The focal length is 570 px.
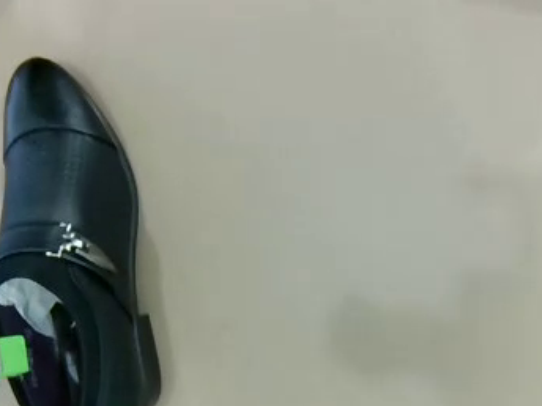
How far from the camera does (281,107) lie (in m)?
0.376

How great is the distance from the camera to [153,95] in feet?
1.310

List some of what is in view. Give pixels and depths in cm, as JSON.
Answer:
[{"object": "shoe", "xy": [66, 199], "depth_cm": 34.1}]

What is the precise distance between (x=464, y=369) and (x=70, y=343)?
0.245m

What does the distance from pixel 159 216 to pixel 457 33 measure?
0.235 meters

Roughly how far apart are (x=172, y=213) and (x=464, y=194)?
194mm

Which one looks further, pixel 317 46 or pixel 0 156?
pixel 0 156

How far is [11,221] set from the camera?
1.127 feet

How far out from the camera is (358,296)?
0.358m

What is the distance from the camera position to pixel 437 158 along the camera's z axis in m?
0.350

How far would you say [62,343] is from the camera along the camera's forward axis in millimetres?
317

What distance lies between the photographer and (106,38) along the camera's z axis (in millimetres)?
411

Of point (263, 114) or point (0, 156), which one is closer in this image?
point (263, 114)

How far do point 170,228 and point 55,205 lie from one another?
8.5 centimetres

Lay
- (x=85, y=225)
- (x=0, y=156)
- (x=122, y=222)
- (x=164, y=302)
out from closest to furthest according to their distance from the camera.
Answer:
1. (x=85, y=225)
2. (x=122, y=222)
3. (x=164, y=302)
4. (x=0, y=156)

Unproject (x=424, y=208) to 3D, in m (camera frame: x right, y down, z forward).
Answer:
(0.096, 0.002, 0.350)

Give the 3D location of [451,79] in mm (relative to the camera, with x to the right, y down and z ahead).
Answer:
(114, -81, 349)

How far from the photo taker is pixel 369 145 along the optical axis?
1.182 feet
